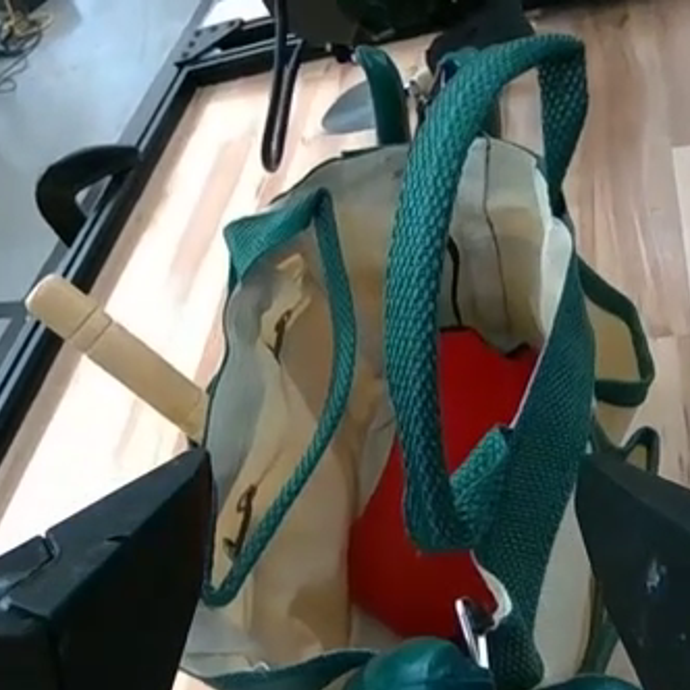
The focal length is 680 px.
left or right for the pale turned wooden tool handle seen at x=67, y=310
Left.
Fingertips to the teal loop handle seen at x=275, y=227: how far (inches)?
About 5.8 inches straight-line.
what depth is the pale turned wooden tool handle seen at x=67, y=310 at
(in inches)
It's about 9.2 inches away.
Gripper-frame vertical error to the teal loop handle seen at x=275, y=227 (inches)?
Shift 1.0 inches up.
